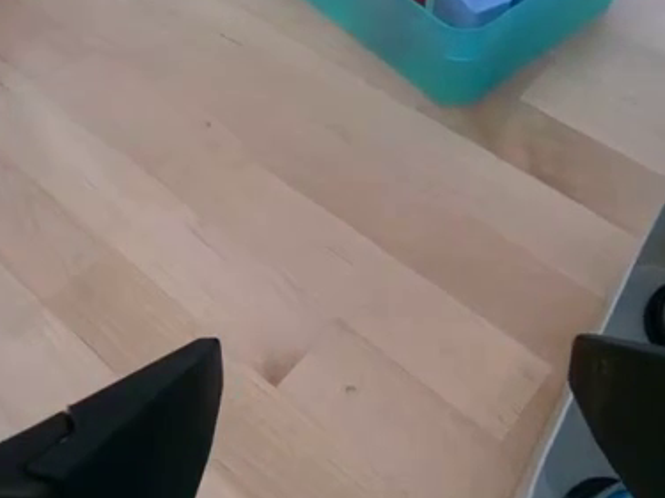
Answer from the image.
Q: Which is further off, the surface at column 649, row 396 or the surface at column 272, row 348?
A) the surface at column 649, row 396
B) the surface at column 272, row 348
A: B) the surface at column 272, row 348
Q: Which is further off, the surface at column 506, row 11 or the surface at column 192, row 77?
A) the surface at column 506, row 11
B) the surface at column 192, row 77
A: B) the surface at column 192, row 77
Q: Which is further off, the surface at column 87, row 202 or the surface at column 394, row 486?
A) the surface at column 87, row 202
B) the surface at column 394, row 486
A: A) the surface at column 87, row 202
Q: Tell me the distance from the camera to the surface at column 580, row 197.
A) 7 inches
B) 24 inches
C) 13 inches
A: C) 13 inches
